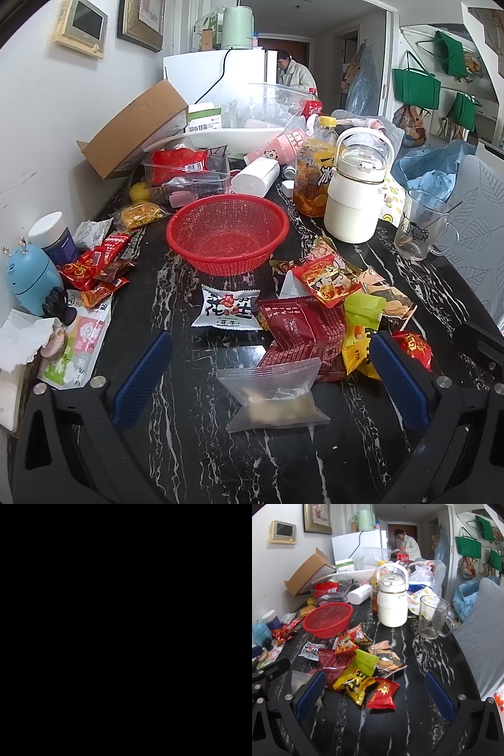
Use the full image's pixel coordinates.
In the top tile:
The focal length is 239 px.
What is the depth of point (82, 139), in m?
0.383
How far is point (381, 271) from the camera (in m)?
0.353
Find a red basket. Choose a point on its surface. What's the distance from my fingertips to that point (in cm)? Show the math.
Where the fingertips would meet: at (268, 324), depth ≈ 13.1 cm
Red basket: at (228, 232), depth ≈ 41.2 cm
Ahead = object depth − fingertip depth = 41.2 − 13.1 = 28.1 cm
Right of the fingertips ≈ -7.1 cm
Down from the fingertips ≈ -8.8 cm
Total distance = √(ahead² + right² + down²) = √(28.1² + (-7.1)² + (-8.8)²) = 30.3 cm
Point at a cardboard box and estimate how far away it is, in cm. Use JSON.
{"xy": [134, 131], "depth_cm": 36.5}
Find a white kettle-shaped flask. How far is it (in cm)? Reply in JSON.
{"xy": [354, 193], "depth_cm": 33.6}
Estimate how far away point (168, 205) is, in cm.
49.0
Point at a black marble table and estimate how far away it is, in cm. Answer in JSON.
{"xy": [192, 445], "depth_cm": 16.3}
